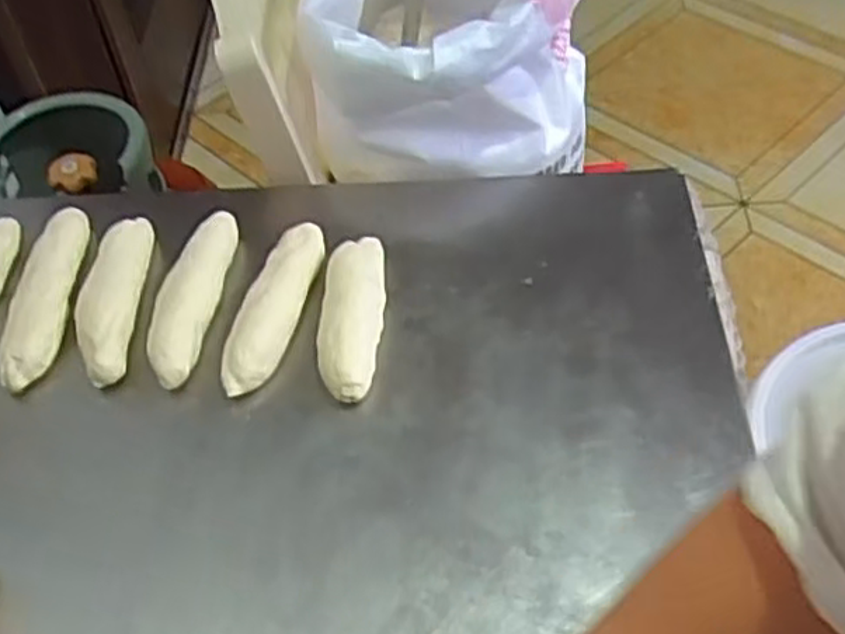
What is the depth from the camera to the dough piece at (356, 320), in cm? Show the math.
Opposite edges: (364, 237), (341, 403)
Physical size parallel to the image plane ≈ 12.4 cm
Size in pixels = √((364 - 341)² + (403 - 237)²) = 168 px
Focal length ≈ 920 px
Depth = focal length × physical size / size in pixels = 920 × 12.4 / 168 = 67.9 cm
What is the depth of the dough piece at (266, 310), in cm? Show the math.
Opposite edges: (308, 223), (233, 398)
Physical size parallel to the image plane ≈ 14.3 cm
Size in pixels = √((308 - 233)² + (398 - 223)²) = 190 px
Depth = focal length × physical size / size in pixels = 920 × 14.3 / 190 = 69.2 cm
